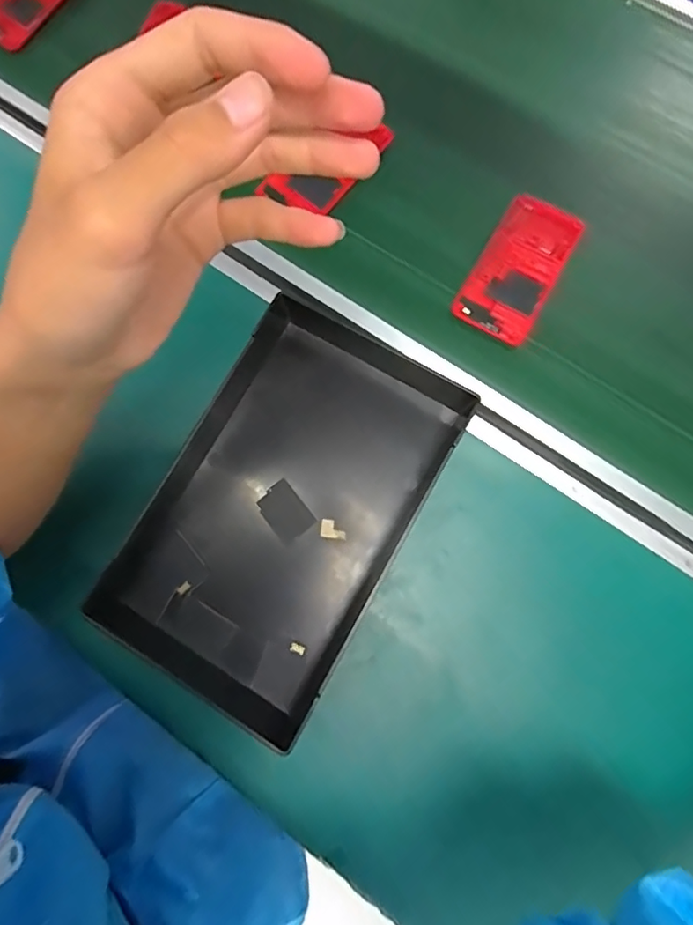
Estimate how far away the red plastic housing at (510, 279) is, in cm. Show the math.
Edge pixels: (550, 204), (482, 332)
True size ≈ 11.7 cm
Apparent size = √((550 − 482)² + (332 − 204)²) = 145 px
Focal length ≈ 540 px
Distance from the camera = focal length × true size / apparent size = 540 × 11.7 / 145 = 43.6 cm
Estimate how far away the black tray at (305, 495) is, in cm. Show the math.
Edge pixels: (378, 344), (183, 684)
True size ≈ 28.7 cm
Apparent size = √((378 − 183)² + (684 − 344)²) = 392 px
Distance from the camera = focal length × true size / apparent size = 540 × 28.7 / 392 = 39.5 cm
